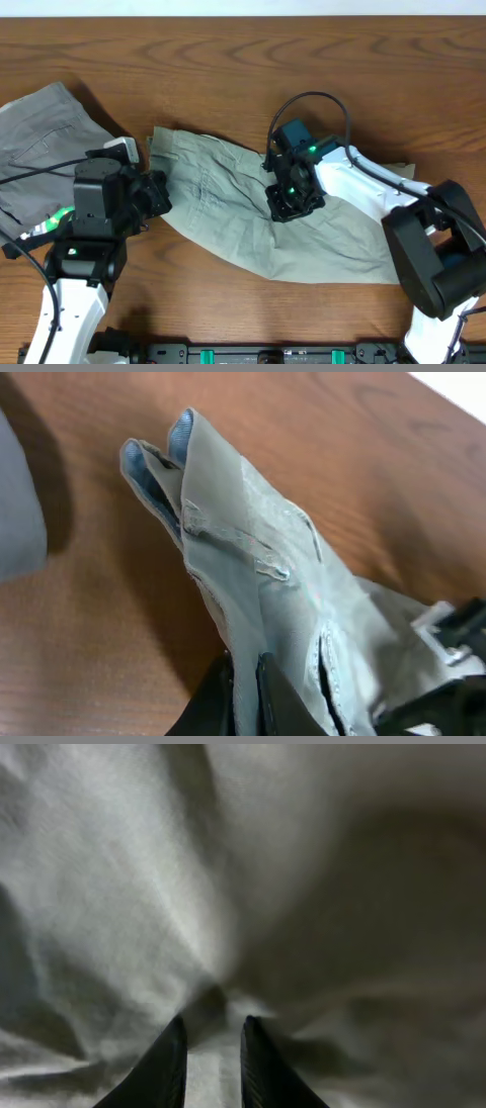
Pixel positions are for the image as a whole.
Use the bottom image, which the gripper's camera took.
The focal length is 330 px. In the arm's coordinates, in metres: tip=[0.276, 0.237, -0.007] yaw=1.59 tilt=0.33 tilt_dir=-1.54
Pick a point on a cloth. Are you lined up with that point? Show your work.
Cloth: pixel (98, 887)
Spot straight below the gripper: (225, 1022)
Error right in the picture ≈ -0.041 m
Error up in the picture ≈ 0.041 m
Picture right, in the arm's axes = (cos(yaw), sin(yaw)) = (cos(1.59), sin(1.59)) = (-0.019, 1.000)
Picture up, in the arm's axes = (-sin(yaw), cos(yaw)) = (-1.000, -0.019)
Move = error right × picture right + error up × picture up = -0.041 × (-0.019, 1.000) + 0.041 × (-1.000, -0.019) = (-0.040, -0.042) m
Target = tip + move = (0.276, 0.237) + (-0.040, -0.042) = (0.236, 0.195) m
Distance to move = √((-0.040)² + (-0.042)²) = 0.058 m
Lined up (within 0.02 m)? 0.058 ≥ 0.02, so no
